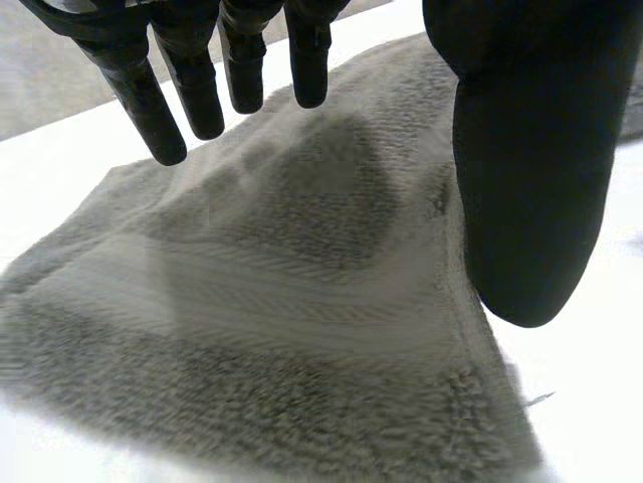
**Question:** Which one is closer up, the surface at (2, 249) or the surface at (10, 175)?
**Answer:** Between the surface at (10, 175) and the surface at (2, 249), the nearer to the camera turns out to be the surface at (2, 249).

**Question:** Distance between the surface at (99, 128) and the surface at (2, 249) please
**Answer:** Straight-line distance, the surface at (99, 128) to the surface at (2, 249): 10.8 inches.

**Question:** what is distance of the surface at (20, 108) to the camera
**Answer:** The distance between the lens and the surface at (20, 108) is 24.0 inches.

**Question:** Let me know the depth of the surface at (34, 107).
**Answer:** Along the camera's viewing axis, the surface at (34, 107) is 24.2 inches out.

